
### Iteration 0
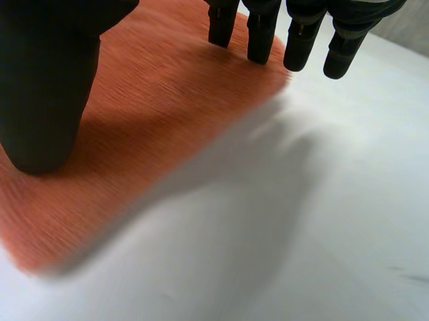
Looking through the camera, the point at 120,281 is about 4.2 inches away.
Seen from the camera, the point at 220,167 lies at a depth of 6.4 inches.

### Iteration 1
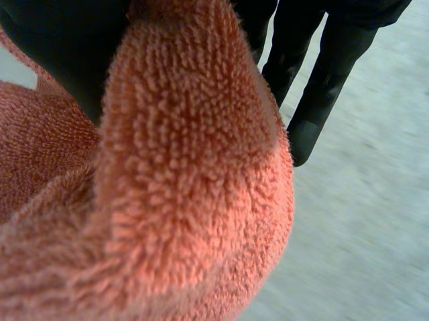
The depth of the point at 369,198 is 20.9 inches.
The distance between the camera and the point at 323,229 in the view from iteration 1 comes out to 20.5 inches.
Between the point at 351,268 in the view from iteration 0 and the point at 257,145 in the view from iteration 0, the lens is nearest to the point at 351,268 in the view from iteration 0.
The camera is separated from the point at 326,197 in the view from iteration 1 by 20.8 inches.
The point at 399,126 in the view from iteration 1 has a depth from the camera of 21.8 inches.
